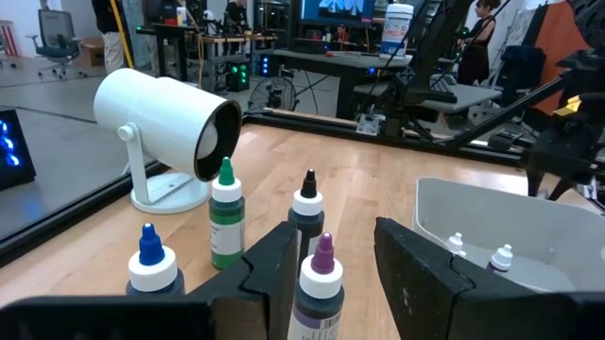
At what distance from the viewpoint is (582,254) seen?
0.334 meters

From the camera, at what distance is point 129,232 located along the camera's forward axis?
0.356m

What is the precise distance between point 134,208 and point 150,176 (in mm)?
86

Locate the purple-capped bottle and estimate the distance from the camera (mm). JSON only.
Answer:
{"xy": [319, 289], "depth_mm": 186}

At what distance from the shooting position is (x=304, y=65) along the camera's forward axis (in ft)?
4.375

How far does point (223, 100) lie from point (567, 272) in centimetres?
44.6

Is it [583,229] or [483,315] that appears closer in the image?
[483,315]

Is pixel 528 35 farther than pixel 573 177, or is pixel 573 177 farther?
pixel 528 35

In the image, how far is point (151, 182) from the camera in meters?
0.438

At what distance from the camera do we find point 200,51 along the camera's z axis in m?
3.024

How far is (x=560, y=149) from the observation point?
37.6 centimetres

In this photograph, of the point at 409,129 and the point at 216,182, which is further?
the point at 409,129

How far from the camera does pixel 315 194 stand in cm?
27.6

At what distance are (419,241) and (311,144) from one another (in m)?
0.618

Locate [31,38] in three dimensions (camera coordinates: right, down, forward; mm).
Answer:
(-3309, -1636, 3671)

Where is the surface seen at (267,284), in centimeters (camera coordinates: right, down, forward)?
(-0.8, 2.3, 6.2)

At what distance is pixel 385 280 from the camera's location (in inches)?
3.68

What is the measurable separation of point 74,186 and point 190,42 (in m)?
2.062
